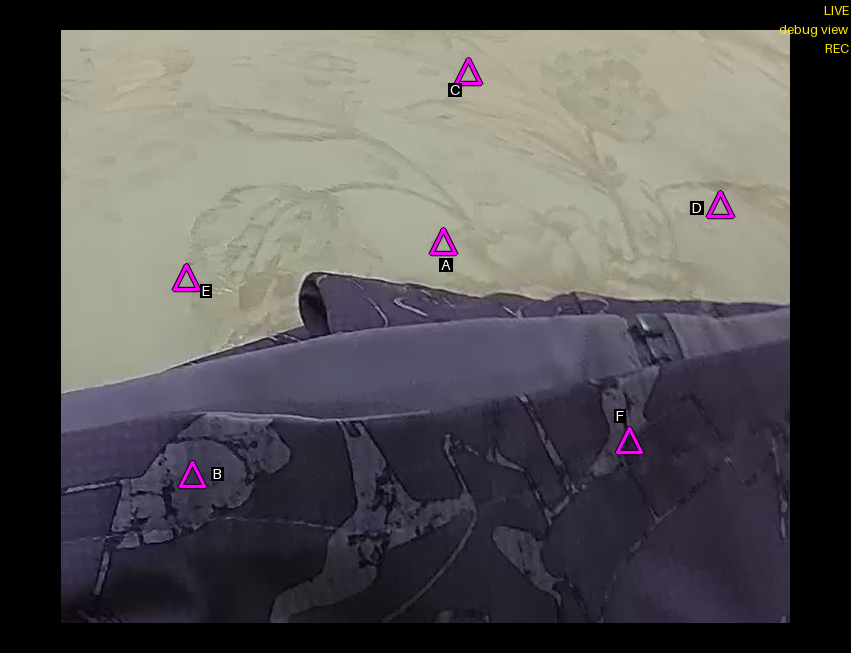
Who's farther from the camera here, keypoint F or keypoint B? keypoint F
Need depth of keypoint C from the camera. about 257 mm
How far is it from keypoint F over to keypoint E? about 112 mm
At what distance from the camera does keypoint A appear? about 210 mm
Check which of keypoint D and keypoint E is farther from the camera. keypoint D
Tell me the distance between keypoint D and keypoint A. about 99 mm
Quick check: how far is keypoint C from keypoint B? about 189 mm
